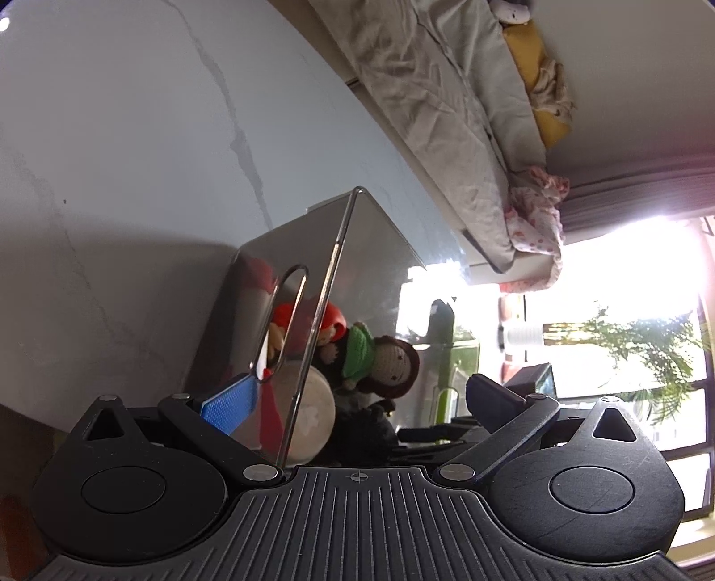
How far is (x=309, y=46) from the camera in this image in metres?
0.433

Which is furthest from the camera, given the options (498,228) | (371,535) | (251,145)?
(498,228)

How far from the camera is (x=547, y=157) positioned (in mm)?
1692

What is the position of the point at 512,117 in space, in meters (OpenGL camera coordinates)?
(0.786, 0.893, -1.392)

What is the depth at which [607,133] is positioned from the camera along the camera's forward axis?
4.623ft

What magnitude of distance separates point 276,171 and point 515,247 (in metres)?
1.350

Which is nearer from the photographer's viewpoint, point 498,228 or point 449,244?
point 449,244

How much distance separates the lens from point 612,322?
2204 millimetres

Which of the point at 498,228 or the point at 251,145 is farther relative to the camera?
the point at 498,228

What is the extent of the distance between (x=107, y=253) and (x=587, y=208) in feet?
6.915

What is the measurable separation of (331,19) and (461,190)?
0.754 metres

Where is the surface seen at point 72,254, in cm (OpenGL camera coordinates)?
(-20.4, 2.8, -17.3)

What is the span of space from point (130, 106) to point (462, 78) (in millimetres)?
1373

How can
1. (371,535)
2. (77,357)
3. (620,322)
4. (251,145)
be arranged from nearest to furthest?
1. (371,535)
2. (77,357)
3. (251,145)
4. (620,322)

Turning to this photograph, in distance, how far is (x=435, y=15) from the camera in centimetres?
100.3

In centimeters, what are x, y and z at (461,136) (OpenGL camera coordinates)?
(35.3, 53.0, -100.7)

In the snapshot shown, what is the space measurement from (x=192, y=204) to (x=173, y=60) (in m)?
0.166

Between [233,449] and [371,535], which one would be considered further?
[233,449]

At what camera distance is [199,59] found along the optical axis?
0.267 meters

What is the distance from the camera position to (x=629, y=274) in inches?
78.48

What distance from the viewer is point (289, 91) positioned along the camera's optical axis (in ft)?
1.266

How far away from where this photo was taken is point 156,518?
41mm

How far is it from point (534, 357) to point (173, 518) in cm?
328.1
